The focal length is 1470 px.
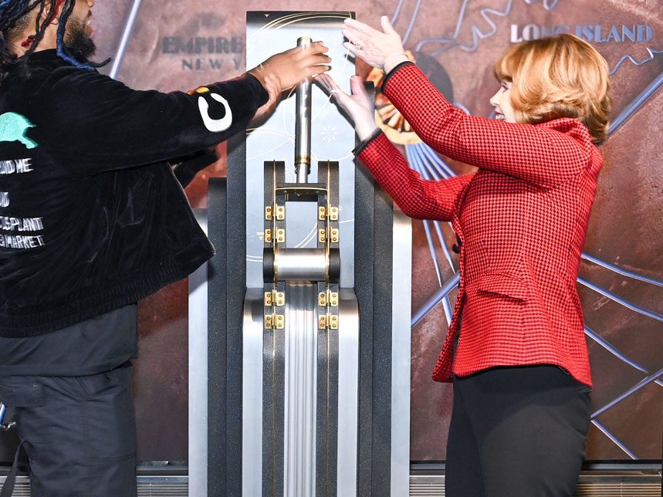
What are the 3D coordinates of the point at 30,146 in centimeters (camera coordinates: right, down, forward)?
(-57, -19, 279)

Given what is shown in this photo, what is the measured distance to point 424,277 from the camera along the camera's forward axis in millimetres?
5119

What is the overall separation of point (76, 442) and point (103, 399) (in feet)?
0.33

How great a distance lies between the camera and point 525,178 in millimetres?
2987

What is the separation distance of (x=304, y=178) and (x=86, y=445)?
0.88 metres

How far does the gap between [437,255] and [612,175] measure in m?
0.66

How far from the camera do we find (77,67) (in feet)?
9.37

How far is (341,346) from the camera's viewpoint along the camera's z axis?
335 cm

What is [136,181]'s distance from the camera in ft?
9.60

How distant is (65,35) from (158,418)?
7.88 ft

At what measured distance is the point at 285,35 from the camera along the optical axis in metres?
3.40

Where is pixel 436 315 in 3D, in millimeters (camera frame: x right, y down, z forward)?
(362, 233, 5125)

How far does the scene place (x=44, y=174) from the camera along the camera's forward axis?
280cm

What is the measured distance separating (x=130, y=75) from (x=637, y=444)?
218 centimetres

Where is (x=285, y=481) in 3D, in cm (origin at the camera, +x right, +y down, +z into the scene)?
(-10, 53, 334)

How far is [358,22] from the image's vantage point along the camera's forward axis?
3163 millimetres

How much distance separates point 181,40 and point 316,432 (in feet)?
6.73

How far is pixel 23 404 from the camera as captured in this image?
2.87m
